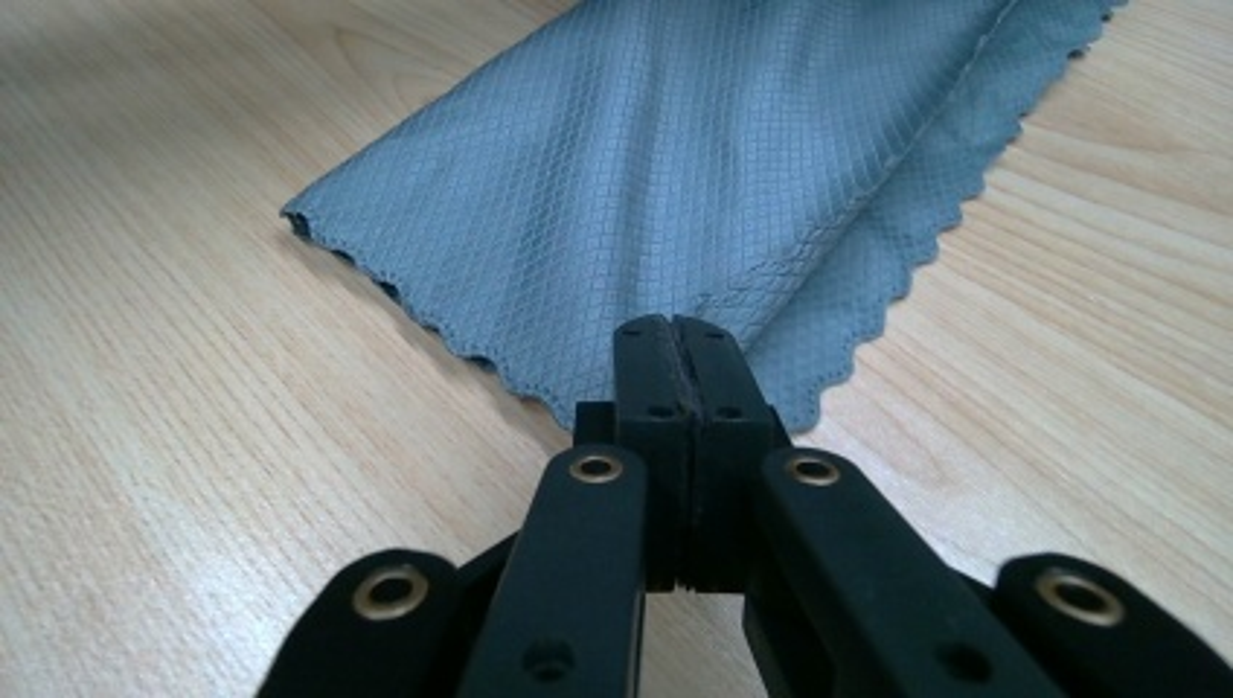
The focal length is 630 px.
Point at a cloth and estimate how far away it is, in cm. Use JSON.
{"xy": [708, 158], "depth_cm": 15.6}
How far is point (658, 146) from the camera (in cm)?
15.7
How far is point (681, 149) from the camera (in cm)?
15.8
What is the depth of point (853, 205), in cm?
14.6
